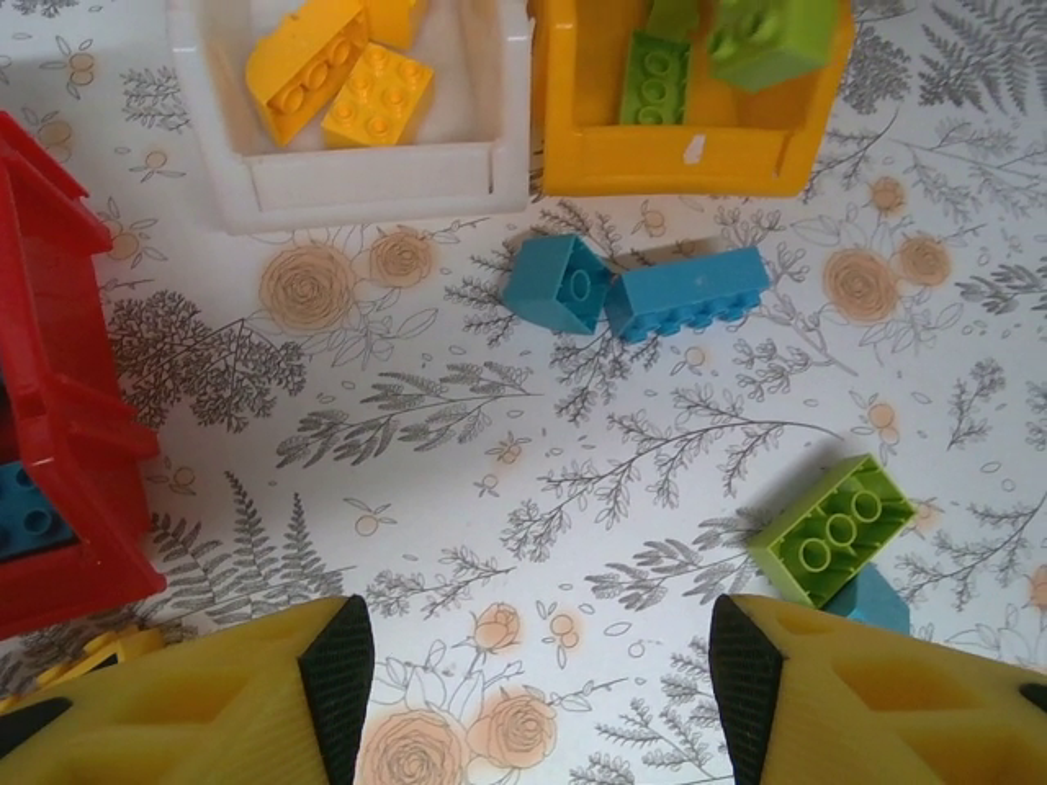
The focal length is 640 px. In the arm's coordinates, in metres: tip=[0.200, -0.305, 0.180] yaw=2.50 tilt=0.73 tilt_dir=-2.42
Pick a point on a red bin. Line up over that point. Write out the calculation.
Red bin: pixel (64, 426)
Spot straight below the gripper: (465, 586)
Error right in the image ≈ -0.120 m
Error up in the image ≈ 0.048 m
Image right, in the arm's axes = (cos(yaw), sin(yaw)) = (cos(2.50), sin(2.50)) = (-0.801, 0.598)
Image up, in the arm's axes = (-sin(yaw), cos(yaw)) = (-0.598, -0.801)
Move = error right × image right + error up × image up = -0.120 × (-0.801, 0.598) + 0.048 × (-0.598, -0.801) = (0.067, -0.110) m
Target = tip + move = (0.200, -0.305) + (0.067, -0.110) = (0.267, -0.415) m
Distance to move = √(0.067² + (-0.110)²) = 0.129 m
Lined up to begin with (within 0.02 m)? 0.129 ≥ 0.02, so no
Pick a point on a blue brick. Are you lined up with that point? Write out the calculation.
Blue brick: pixel (26, 509)
Spot straight below the gripper: (465, 586)
Error right in the image ≈ -0.152 m
Error up in the image ≈ 0.028 m
Image right, in the arm's axes = (cos(yaw), sin(yaw)) = (cos(2.50), sin(2.50)) = (-0.801, 0.598)
Image up, in the arm's axes = (-sin(yaw), cos(yaw)) = (-0.598, -0.801)
Move = error right × image right + error up × image up = -0.152 × (-0.801, 0.598) + 0.028 × (-0.598, -0.801) = (0.105, -0.113) m
Target = tip + move = (0.200, -0.305) + (0.105, -0.113) = (0.305, -0.418) m
Distance to move = √(0.105² + (-0.113)²) = 0.154 m
Lined up (within 0.02 m)? 0.154 ≥ 0.02, so no
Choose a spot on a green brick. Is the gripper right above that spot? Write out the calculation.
Green brick: pixel (835, 529)
Spot straight below the gripper: (465, 586)
Error right in the image ≈ 0.151 m
Error up in the image ≈ 0.020 m
Image right, in the arm's axes = (cos(yaw), sin(yaw)) = (cos(2.50), sin(2.50)) = (-0.801, 0.598)
Image up, in the arm's axes = (-sin(yaw), cos(yaw)) = (-0.598, -0.801)
Move = error right × image right + error up × image up = 0.151 × (-0.801, 0.598) + 0.020 × (-0.598, -0.801) = (-0.133, 0.074) m
Target = tip + move = (0.200, -0.305) + (-0.133, 0.074) = (0.067, -0.231) m
Distance to move = √((-0.133)² + 0.074²) = 0.152 m
Lined up (within 0.02 m)? 0.152 ≥ 0.02, so no
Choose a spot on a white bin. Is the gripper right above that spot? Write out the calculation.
White bin: pixel (342, 164)
Spot straight below the gripper: (465, 586)
Error right in the image ≈ -0.052 m
Error up in the image ≈ 0.156 m
Image right, in the arm's axes = (cos(yaw), sin(yaw)) = (cos(2.50), sin(2.50)) = (-0.801, 0.598)
Image up, in the arm's axes = (-sin(yaw), cos(yaw)) = (-0.598, -0.801)
Move = error right × image right + error up × image up = -0.052 × (-0.801, 0.598) + 0.156 × (-0.598, -0.801) = (-0.052, -0.156) m
Target = tip + move = (0.200, -0.305) + (-0.052, -0.156) = (0.148, -0.461) m
Distance to move = √((-0.052)² + (-0.156)²) = 0.164 m
Lined up (within 0.02 m)? 0.164 ≥ 0.02, so no
